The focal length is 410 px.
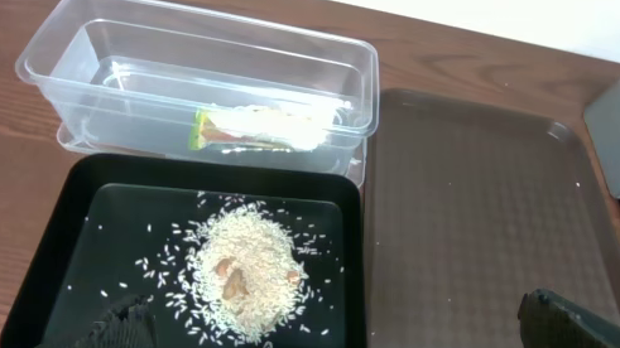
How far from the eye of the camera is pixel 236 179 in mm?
421

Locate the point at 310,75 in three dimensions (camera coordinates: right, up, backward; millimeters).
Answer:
(1, 117, -484)

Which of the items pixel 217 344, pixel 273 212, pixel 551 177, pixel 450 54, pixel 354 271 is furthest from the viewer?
pixel 450 54

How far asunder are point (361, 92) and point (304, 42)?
8.5cm

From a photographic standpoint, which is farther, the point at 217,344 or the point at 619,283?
the point at 619,283

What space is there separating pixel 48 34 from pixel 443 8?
0.526 m

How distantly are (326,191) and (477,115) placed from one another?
25.8cm

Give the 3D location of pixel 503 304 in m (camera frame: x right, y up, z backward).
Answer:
(0.196, -0.132, -0.404)

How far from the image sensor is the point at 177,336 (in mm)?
353

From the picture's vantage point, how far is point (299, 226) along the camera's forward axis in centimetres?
42.3

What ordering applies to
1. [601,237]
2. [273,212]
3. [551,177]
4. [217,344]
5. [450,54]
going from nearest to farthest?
[217,344] → [273,212] → [601,237] → [551,177] → [450,54]

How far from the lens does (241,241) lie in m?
0.398

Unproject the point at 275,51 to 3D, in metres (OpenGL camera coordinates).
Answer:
(-0.038, 0.139, -0.462)

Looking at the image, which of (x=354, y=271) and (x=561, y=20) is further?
(x=561, y=20)

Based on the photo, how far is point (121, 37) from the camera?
0.465m

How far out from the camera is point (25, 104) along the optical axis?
46.6 centimetres

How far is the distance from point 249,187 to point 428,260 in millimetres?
201

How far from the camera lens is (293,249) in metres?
0.408

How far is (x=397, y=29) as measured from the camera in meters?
0.624

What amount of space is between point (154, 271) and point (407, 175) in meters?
0.284

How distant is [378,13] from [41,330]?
0.582 m

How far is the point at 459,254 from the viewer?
428 millimetres
